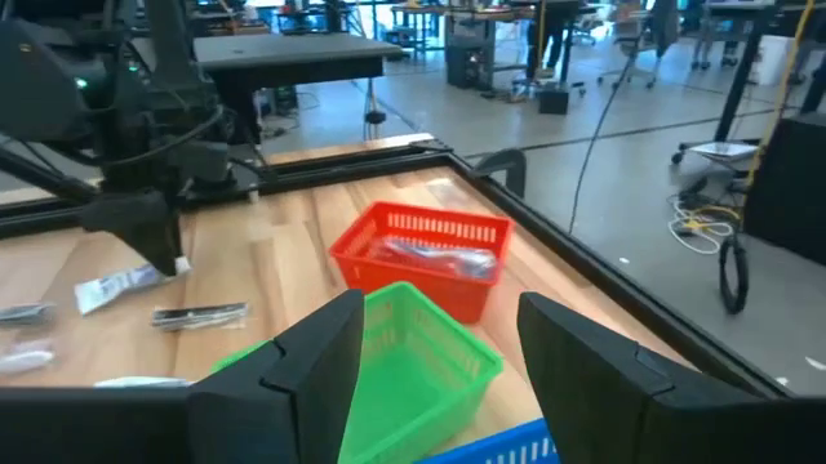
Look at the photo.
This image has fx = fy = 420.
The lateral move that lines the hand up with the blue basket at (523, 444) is 52 millimeters to the right.
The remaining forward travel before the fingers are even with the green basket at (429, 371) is 166 millimeters.
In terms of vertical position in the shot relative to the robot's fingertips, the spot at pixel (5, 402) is further down.
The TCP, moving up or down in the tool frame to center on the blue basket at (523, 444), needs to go 135 millimeters down.
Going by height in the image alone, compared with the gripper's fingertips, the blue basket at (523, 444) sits lower.
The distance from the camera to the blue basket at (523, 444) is 231 millimeters.
